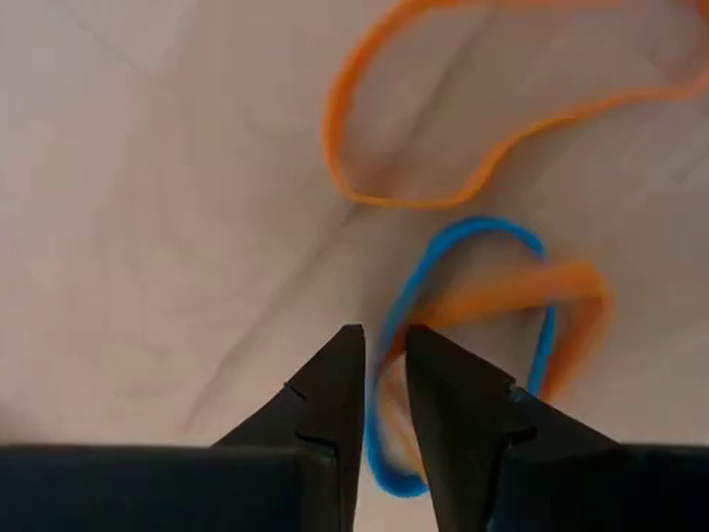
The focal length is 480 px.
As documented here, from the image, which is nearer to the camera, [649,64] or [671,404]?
[649,64]

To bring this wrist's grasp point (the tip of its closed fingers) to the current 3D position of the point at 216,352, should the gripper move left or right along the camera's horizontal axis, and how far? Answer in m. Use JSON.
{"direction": "left", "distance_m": 0.043}

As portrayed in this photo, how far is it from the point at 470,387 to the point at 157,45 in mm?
90

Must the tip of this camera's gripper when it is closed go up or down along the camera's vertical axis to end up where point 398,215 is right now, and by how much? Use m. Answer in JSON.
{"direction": "up", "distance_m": 0.031}

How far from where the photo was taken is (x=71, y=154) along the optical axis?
111 mm

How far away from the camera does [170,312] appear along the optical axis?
0.121 m

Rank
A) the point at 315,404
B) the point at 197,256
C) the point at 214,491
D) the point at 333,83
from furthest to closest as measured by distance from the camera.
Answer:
the point at 197,256, the point at 333,83, the point at 315,404, the point at 214,491

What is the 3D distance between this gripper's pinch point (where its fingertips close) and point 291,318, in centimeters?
2.4

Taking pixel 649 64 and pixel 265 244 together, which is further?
pixel 265 244

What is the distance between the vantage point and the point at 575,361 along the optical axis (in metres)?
0.103

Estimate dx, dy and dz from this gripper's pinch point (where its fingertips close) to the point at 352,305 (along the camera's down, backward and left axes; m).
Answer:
(-0.011, 0.000, 0.008)

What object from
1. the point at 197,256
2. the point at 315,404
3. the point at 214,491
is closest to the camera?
the point at 214,491

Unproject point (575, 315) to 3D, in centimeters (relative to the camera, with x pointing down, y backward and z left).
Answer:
(1.0, -10.0, -4.6)

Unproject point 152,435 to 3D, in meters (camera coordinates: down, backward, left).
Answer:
(0.050, -0.138, 0.059)

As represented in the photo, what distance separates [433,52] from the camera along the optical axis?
0.088 meters

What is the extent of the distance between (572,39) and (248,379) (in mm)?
103

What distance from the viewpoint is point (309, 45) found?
3.61 inches

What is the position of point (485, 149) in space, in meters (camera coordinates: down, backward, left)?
(-0.022, -0.092, -0.025)

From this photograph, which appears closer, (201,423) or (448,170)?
(448,170)

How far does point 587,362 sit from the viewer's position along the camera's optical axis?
0.103 metres

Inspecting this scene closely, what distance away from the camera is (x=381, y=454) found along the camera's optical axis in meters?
0.123

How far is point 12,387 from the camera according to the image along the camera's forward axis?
144 mm

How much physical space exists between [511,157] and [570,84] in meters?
0.015

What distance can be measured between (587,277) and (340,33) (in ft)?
0.222

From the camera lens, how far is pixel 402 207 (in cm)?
9.9

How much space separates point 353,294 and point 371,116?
0.128 feet
